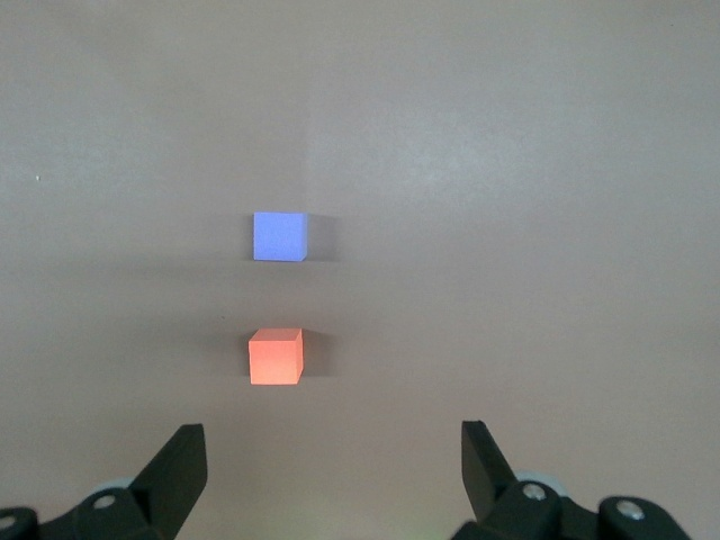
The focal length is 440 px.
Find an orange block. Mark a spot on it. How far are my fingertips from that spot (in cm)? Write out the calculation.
Where the fingertips would meet: pixel (334, 430), depth ≈ 16.4 cm
Orange block: pixel (276, 348), depth ≈ 56.9 cm
Ahead = object depth - fingertip depth = 56.9 - 16.4 = 40.5 cm
Right of the fingertips ≈ -10.2 cm
Down from the fingertips ≈ 4.0 cm
Total distance = sqrt(ahead^2 + right^2 + down^2) = sqrt(40.5^2 + (-10.2)^2 + 4.0^2) = 42.0 cm
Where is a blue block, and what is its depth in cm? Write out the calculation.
Pixel: (281, 233)
Opposite edges: (254, 236), (306, 237)
Size in pixels = sqrt((306 - 254)^2 + (237 - 236)^2) = 52 px
True size ≈ 6.4 cm
Depth = focal length * true size / size in pixels = 440 * 6.4 / 52 = 54.2 cm
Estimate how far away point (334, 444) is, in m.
0.656
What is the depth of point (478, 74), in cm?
56.9
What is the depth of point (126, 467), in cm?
66.5
